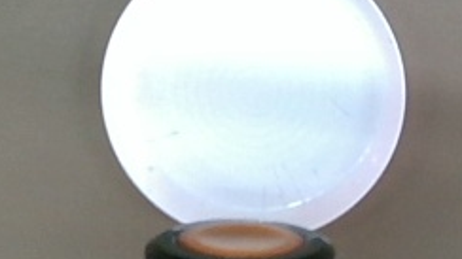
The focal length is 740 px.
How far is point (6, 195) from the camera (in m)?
0.480
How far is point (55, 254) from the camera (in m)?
0.485
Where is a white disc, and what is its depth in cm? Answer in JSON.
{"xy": [256, 74], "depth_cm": 45.8}
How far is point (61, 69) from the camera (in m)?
0.466
